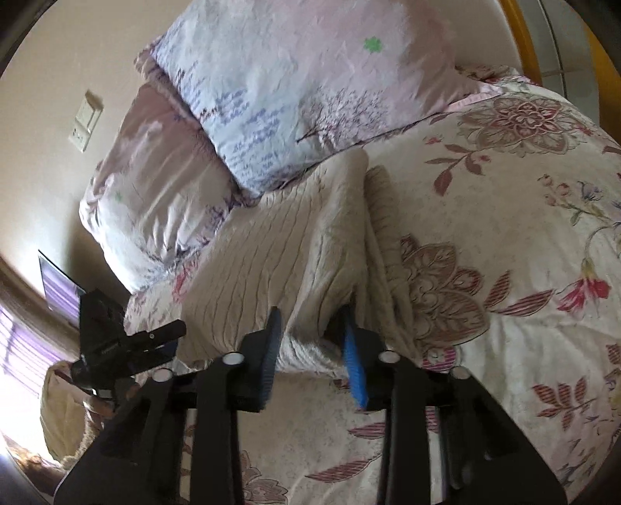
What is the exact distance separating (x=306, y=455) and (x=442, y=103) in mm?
413

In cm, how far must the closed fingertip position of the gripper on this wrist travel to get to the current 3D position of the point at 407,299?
6.9

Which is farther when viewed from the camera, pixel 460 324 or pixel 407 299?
pixel 407 299

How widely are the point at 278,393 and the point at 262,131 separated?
0.32 m

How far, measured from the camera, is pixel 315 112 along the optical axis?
278 millimetres

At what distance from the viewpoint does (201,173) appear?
0.37m

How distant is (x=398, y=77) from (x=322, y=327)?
0.29m

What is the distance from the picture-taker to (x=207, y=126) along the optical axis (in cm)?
32.2

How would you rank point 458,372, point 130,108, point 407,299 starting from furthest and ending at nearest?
1. point 130,108
2. point 407,299
3. point 458,372

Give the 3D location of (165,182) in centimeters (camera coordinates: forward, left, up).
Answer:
(35.9, 25.8, 12.6)

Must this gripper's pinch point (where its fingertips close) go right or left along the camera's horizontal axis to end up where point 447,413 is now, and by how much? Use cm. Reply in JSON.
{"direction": "right", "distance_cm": 4.4}

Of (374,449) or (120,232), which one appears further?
(120,232)

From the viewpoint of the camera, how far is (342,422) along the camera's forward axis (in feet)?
0.43

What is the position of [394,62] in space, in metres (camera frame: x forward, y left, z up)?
(0.207, -0.102, 0.229)

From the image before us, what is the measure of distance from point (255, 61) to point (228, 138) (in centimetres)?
12.9

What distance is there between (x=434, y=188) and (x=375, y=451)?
0.22m

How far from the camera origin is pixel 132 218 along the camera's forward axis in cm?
37.9

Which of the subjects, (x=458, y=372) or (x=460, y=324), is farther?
(x=460, y=324)

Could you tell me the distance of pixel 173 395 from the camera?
61mm

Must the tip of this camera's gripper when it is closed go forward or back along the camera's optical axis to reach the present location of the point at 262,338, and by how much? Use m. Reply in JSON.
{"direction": "back", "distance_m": 0.036}

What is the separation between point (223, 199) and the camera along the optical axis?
1.287 feet

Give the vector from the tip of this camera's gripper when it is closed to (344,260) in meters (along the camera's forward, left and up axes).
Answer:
(0.000, -0.018, 0.032)

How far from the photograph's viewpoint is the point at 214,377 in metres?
0.07

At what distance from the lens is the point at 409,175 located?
0.23 metres

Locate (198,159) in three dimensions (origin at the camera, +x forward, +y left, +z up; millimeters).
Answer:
(360, 193, 161)

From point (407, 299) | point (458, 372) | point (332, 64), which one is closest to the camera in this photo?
point (458, 372)

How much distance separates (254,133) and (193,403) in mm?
334
